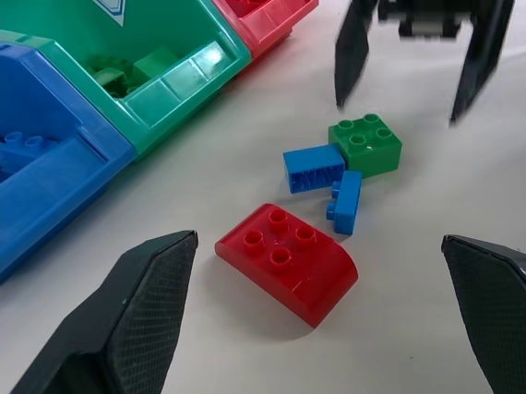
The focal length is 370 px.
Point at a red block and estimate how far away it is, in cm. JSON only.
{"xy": [286, 256], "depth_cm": 15.2}
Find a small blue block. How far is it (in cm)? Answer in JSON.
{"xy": [341, 211], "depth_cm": 17.5}
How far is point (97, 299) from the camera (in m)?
0.065
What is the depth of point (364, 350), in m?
0.136
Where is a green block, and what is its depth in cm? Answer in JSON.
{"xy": [370, 147], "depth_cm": 19.6}
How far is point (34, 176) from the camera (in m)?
0.168
